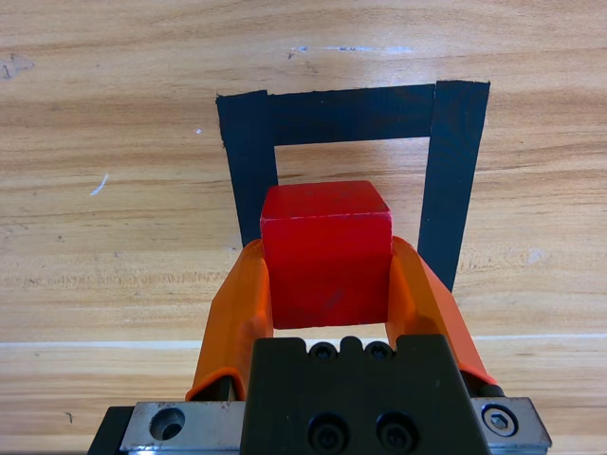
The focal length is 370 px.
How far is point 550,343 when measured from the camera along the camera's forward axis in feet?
0.659

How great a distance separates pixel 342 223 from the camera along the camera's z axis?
0.114 metres

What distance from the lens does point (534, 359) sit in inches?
8.17

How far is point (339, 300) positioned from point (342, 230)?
26 millimetres

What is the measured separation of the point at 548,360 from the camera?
20.8cm

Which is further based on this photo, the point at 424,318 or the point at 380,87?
the point at 380,87

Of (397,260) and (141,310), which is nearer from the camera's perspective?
(397,260)

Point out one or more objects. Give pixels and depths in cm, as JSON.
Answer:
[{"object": "red cube", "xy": [327, 250], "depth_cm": 11.8}, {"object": "black tape square", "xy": [450, 171], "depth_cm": 15.4}]

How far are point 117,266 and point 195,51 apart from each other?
11.1cm

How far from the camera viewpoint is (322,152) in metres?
0.152

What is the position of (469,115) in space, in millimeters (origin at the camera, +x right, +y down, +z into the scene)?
(64, -44, 143)

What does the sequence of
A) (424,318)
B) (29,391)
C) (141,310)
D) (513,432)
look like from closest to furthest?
1. (513,432)
2. (424,318)
3. (141,310)
4. (29,391)

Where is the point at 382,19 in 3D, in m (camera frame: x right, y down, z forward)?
(0.028, -0.073, 0.128)

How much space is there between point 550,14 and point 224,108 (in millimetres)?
119

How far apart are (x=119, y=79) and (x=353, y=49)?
0.089 m

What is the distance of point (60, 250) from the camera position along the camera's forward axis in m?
0.182

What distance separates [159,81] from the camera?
0.461ft

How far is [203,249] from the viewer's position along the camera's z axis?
0.586 feet
